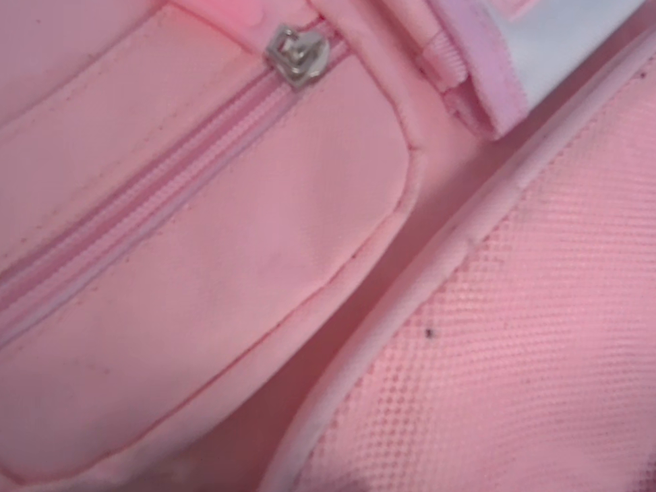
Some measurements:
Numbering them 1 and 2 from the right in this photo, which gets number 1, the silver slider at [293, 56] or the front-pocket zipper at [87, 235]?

the silver slider

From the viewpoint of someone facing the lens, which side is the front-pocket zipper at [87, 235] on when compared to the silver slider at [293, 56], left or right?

right

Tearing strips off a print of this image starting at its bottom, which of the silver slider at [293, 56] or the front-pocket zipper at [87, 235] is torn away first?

the front-pocket zipper

